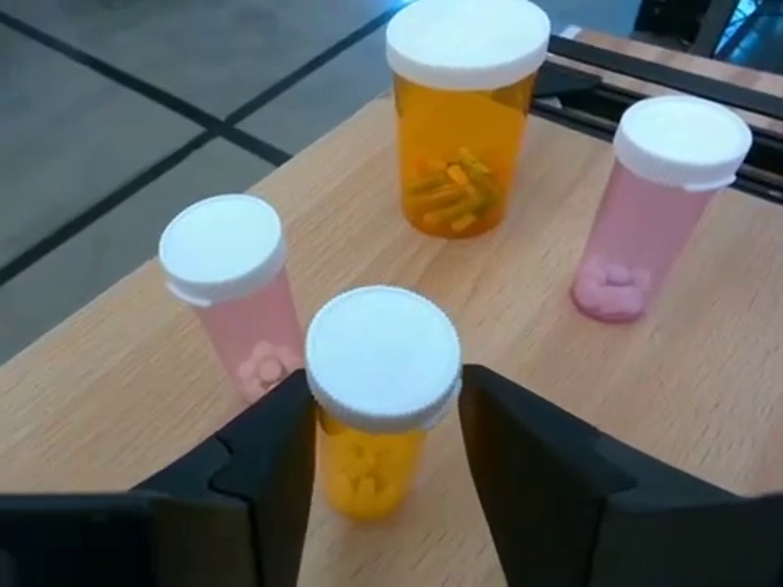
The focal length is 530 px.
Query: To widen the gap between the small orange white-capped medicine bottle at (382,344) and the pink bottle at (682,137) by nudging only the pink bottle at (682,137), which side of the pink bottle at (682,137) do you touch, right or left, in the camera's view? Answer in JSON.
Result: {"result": "left"}
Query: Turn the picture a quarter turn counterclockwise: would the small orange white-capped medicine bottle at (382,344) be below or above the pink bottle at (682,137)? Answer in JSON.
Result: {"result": "below"}
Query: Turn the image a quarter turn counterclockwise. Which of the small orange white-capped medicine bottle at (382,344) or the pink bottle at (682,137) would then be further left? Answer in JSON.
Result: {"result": "the pink bottle"}
